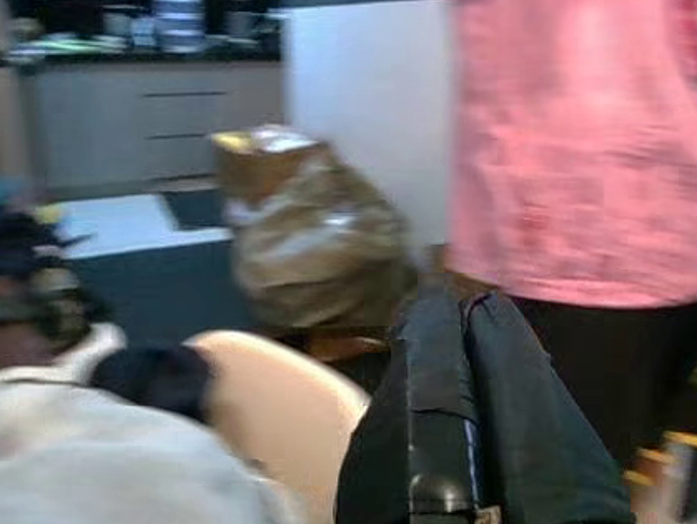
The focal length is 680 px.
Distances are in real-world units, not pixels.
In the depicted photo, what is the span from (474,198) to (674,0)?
0.798ft

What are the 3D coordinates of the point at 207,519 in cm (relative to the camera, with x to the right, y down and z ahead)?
(-5.8, 10.7, 28.6)

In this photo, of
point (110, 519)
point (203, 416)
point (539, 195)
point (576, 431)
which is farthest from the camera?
point (539, 195)

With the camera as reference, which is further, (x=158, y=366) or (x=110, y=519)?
(x=158, y=366)

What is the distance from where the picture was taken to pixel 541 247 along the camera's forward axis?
1.933 ft

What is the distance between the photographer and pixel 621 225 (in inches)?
21.67

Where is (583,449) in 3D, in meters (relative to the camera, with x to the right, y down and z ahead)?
(0.024, 0.019, 0.066)

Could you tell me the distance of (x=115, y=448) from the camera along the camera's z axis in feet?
1.000

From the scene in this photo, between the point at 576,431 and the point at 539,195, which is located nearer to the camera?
the point at 576,431

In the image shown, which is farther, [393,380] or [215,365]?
[215,365]

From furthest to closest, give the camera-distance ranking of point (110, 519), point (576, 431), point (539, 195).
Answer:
1. point (539, 195)
2. point (110, 519)
3. point (576, 431)

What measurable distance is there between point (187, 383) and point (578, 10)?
16.07 inches

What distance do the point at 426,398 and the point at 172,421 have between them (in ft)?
0.972

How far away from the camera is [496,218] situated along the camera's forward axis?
0.628 m

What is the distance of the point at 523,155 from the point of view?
1.908ft

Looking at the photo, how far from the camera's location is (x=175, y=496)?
0.289 meters

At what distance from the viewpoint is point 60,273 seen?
46.96 inches

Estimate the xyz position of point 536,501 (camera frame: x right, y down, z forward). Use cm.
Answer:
(1.8, 2.2, 6.2)

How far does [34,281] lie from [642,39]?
3.162 feet

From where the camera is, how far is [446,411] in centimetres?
7.1

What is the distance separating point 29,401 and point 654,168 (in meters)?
0.474

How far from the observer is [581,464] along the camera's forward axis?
6.5 centimetres

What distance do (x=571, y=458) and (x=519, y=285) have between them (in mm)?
567
